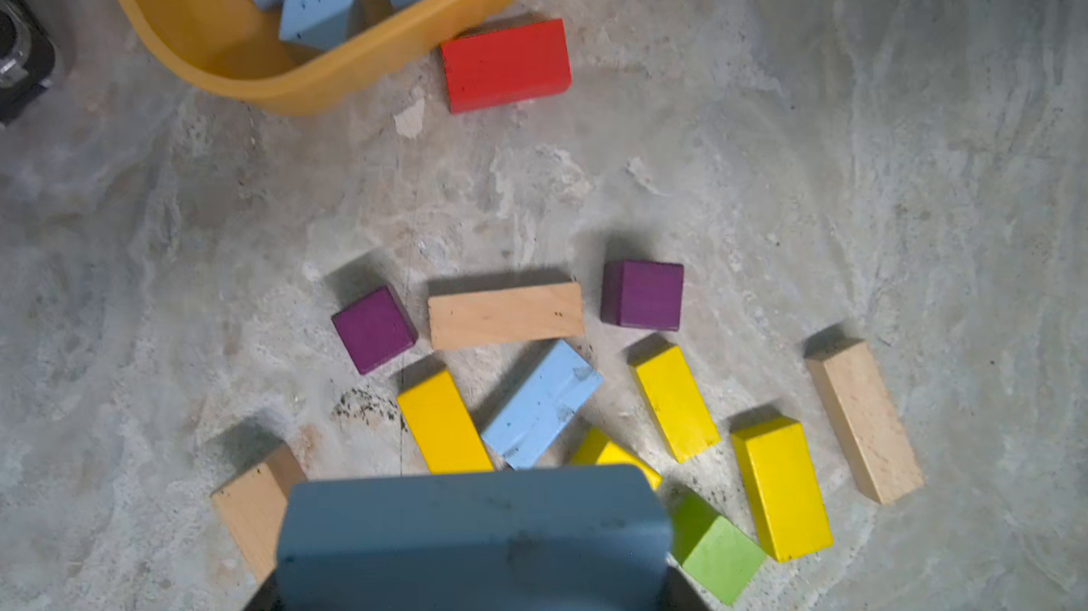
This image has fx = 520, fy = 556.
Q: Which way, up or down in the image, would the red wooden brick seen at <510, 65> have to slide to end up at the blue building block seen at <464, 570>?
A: down
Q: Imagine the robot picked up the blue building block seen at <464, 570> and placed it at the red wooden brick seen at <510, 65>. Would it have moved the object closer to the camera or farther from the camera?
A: farther
